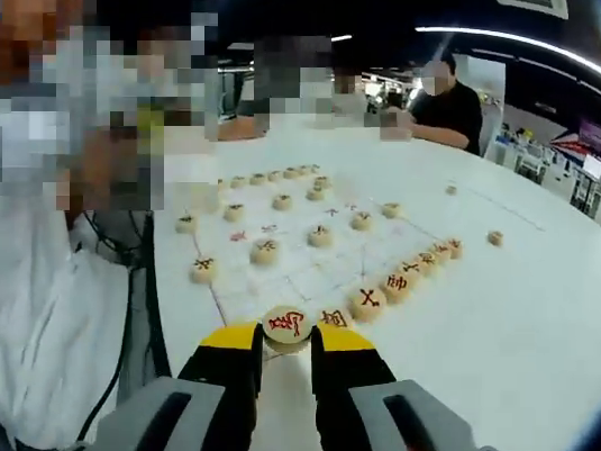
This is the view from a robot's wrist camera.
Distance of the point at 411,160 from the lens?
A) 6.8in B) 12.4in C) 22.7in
C
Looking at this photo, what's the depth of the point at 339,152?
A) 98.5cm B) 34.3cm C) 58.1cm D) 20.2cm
C
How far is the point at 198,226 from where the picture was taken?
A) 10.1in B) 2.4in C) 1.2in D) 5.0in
A
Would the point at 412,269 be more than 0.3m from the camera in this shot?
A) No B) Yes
A
